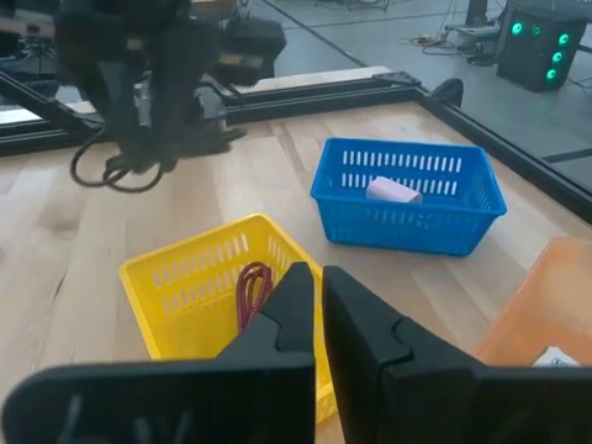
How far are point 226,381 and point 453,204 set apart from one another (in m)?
0.405

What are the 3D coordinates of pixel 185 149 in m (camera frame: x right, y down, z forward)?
(-0.063, -0.041, 0.227)

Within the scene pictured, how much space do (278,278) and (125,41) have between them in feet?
0.616

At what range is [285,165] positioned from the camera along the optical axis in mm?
483

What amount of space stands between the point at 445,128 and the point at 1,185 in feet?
1.874

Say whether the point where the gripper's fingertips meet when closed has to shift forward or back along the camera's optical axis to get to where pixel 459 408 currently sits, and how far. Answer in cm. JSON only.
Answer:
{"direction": "back", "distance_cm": 6.7}

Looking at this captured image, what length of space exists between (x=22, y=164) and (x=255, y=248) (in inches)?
15.32

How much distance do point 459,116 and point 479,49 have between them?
3.659 m

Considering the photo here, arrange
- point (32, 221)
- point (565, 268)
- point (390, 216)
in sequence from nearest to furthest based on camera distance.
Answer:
point (565, 268) → point (390, 216) → point (32, 221)

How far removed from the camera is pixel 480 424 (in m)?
0.040

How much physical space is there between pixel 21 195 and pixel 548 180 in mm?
575

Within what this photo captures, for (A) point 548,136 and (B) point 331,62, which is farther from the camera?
(B) point 331,62

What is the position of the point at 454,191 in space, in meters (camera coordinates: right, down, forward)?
(0.160, -0.031, 0.407)

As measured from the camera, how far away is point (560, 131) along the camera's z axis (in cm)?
247.9

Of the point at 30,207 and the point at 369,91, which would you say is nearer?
the point at 30,207

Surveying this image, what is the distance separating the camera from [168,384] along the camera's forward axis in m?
0.036

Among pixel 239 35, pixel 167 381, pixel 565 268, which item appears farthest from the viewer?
pixel 565 268

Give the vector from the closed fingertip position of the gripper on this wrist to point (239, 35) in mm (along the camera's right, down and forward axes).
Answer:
(-43, -133, 135)

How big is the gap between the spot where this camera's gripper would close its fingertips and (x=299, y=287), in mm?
23

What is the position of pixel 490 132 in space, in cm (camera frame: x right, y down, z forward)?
(24.3, -11.2, 50.1)

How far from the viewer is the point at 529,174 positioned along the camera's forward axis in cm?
43.8

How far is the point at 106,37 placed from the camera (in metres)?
0.203

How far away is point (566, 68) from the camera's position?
301.2cm

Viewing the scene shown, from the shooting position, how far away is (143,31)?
0.209 meters

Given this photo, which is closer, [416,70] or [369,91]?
[369,91]

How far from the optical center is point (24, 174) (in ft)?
1.604

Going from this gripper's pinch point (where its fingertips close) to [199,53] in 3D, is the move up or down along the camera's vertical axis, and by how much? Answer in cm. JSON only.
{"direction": "up", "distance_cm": 11.3}
